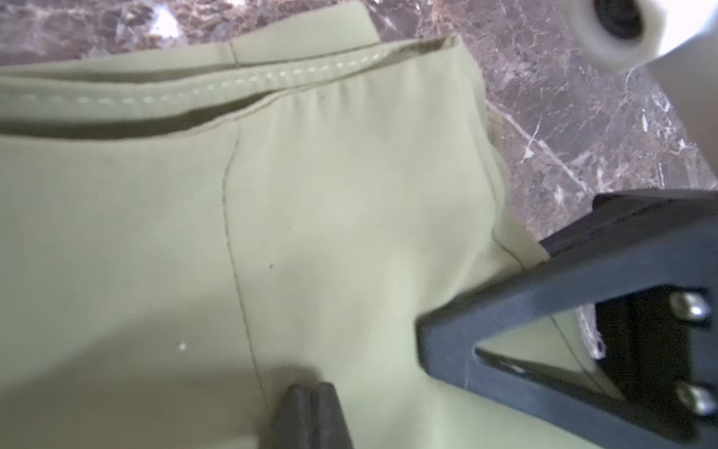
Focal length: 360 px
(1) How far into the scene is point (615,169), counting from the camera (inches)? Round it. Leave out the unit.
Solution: 9
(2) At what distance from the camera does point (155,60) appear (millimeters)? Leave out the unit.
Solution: 89
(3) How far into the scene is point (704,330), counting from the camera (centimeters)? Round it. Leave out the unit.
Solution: 10
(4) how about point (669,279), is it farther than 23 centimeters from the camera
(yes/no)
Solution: No.
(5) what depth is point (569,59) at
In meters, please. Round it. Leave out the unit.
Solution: 0.21
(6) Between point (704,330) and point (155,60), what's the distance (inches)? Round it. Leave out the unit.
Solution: 6
